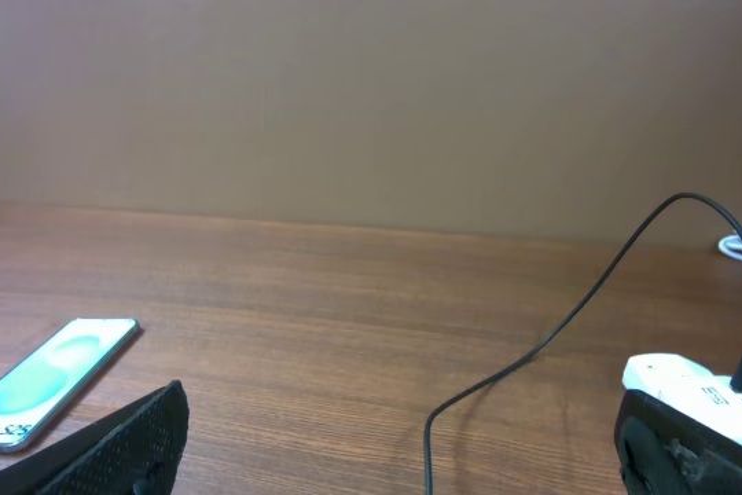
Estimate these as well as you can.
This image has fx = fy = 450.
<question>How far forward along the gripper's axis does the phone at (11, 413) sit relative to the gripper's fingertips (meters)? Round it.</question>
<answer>0.17 meters</answer>
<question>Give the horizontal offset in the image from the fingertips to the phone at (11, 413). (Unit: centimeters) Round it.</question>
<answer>left 28 centimeters</answer>
